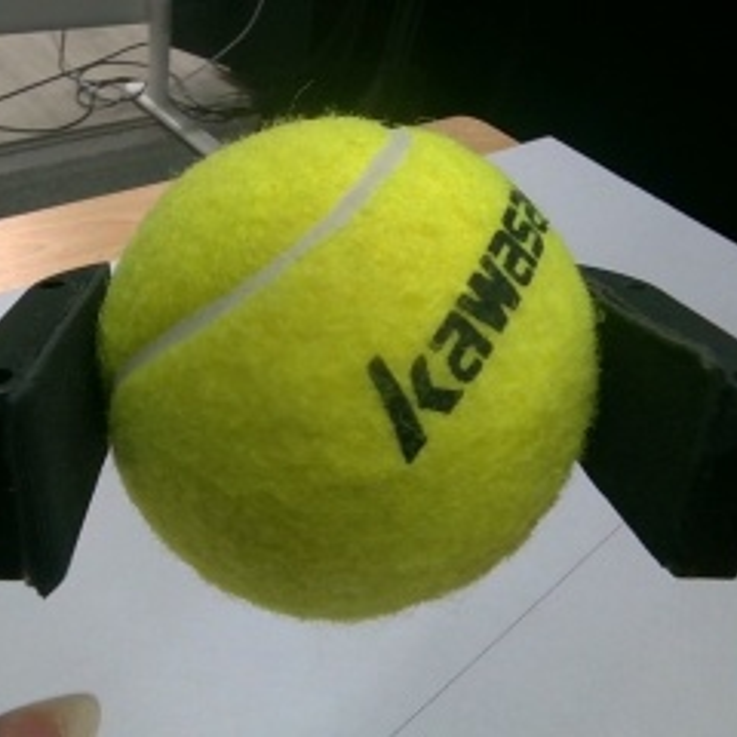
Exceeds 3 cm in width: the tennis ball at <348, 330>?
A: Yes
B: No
A
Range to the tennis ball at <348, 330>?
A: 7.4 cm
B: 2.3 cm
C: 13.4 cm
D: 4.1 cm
A
